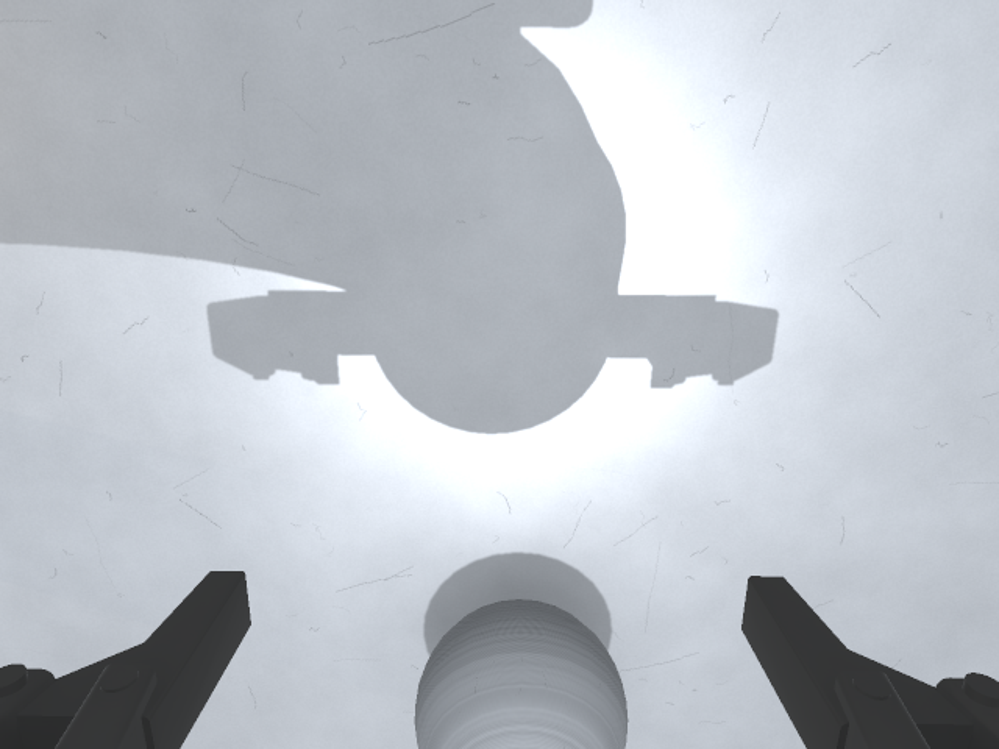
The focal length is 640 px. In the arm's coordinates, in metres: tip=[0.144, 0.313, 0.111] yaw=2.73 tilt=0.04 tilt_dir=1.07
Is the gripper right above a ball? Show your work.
Ball: at (520, 684)
Spot straight below the gripper: (499, 405)
Offset right in the picture ≈ 0.008 m
Offset up in the picture ≈ -0.062 m
Picture right, in the arm's axes = (cos(yaw), sin(yaw)) = (cos(2.73), sin(2.73)) = (-0.916, 0.400)
Picture up, in the arm's axes = (-sin(yaw), cos(yaw)) = (-0.400, -0.916)
Move = offset right · picture right + offset up · picture up = 0.008 · (-0.916, 0.400) + (-0.062) · (-0.400, -0.916) = (0.017, 0.060) m
New position = tip + move = (0.144, 0.313) + (0.017, 0.060) = (0.161, 0.373) m
Distance to move = √(0.017² + 0.060²) = 0.062 m
Lined up (within 0.02 m)? 0.062 ≥ 0.02, so no
